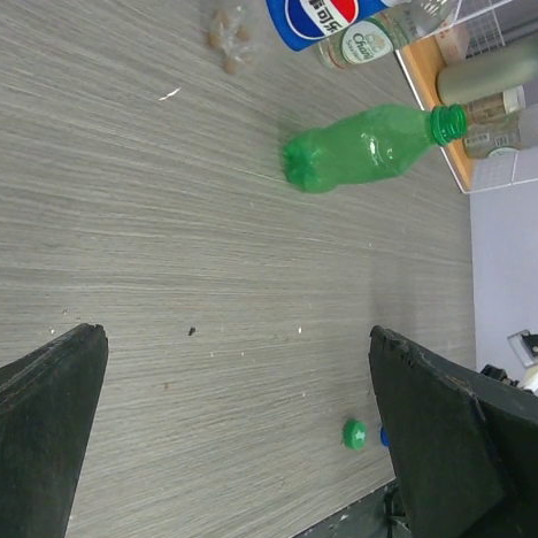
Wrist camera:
Question: What's the grasp width for the bottle at [375, 144]?
Answer: 5.7 cm.

Question: How long does the bottle at [375, 144] measure from end to end?
Answer: 15.6 cm.

Question: How far is the bottle at [375, 144] away from the blue label at [304, 22]?
Answer: 10.8 cm.

Question: How far back from the lens is the bottle at [375, 144]?
Answer: 36.7 cm.

